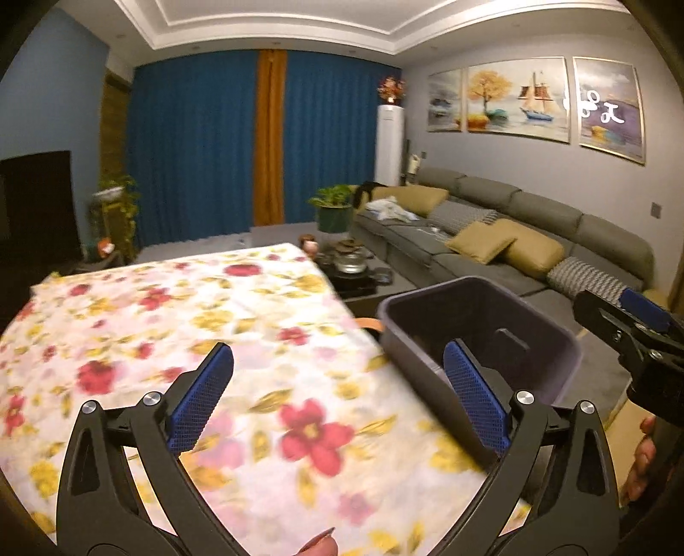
Work out how far the spot at pixel [341, 193] is from the camera's viewpoint.
A: 9.5 feet
B: 1.3 feet
C: 4.9 feet
D: 2.5 feet
-> C
What's the z-distance of the spot at pixel [558, 318] from the camera?
A: 5.7 feet
B: 3.0 feet
C: 1.6 feet
D: 0.8 feet
-> B
Who is nearer to the camera, the spot at pixel [319, 107] or the spot at pixel [246, 456]?
A: the spot at pixel [246, 456]
B: the spot at pixel [319, 107]
-> A
Give me the depth of the spot at pixel [228, 113].
A: 2.2 feet
B: 4.3 feet
C: 8.2 feet
D: 1.1 feet
-> C
5 feet — is the spot at pixel [323, 167] closer than that to the camera?
A: No
B: Yes
-> A
Calculate the distance from the spot at pixel [558, 318] to the spot at pixel [341, 193].
A: 4.5 feet
B: 2.3 feet
C: 17.3 feet
D: 8.9 feet
-> A
Calculate the distance from the spot at pixel [228, 113] to the spot at pixel [535, 277].
A: 11.3 feet
B: 7.1 feet
-> A
Depth to the spot at pixel [535, 277], please.
A: 11.4 feet
B: 4.3 feet
C: 2.6 feet
D: 7.0 feet
-> B
